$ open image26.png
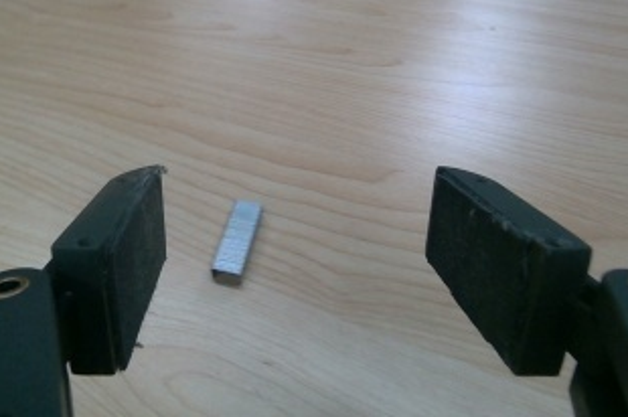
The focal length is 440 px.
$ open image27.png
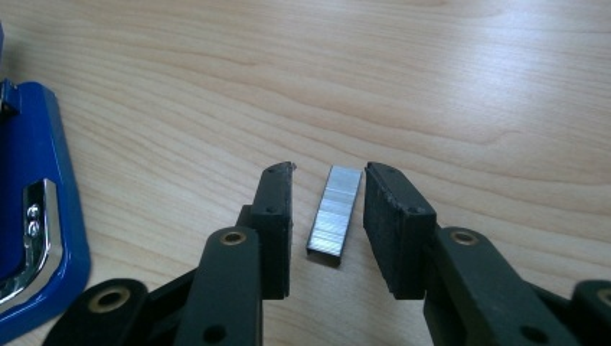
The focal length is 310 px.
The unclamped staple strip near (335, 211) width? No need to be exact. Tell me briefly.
The unclamped staple strip near (335, 211): about 12 mm.
